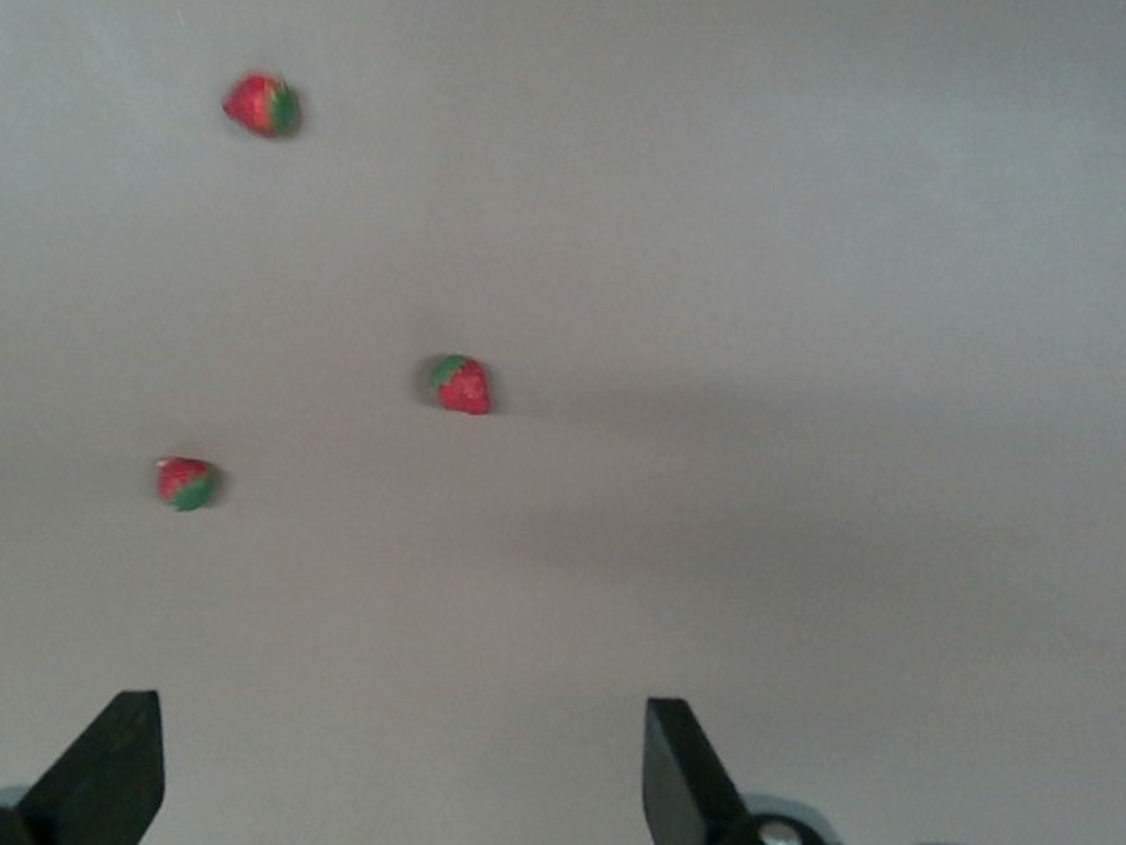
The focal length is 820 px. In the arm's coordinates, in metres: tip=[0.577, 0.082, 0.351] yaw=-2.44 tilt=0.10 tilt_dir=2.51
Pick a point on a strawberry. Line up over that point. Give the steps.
Strawberry: at (456, 380)
Spot straight below the gripper: (426, 391)
Gap right in the picture ≈ 0.018 m
Gap up in the picture ≈ 0.010 m
Picture right, in the arm's axes = (cos(yaw), sin(yaw)) = (cos(-2.44), sin(-2.44)) = (-0.764, -0.645)
Picture up, in the arm's axes = (-sin(yaw), cos(yaw)) = (0.645, -0.764)
Move = gap right · picture right + gap up · picture up = 0.018 · (-0.764, -0.645) + 0.010 · (0.645, -0.764) = (-0.007, -0.019) m
Goal = tip + move = (0.577, 0.082) + (-0.007, -0.019) = (0.570, 0.063) m
Distance to move = √((-0.007)² + (-0.019)²) = 0.02025 m
Already lined up (within 0.02 m)? 0.02025 ≥ 0.02, so no
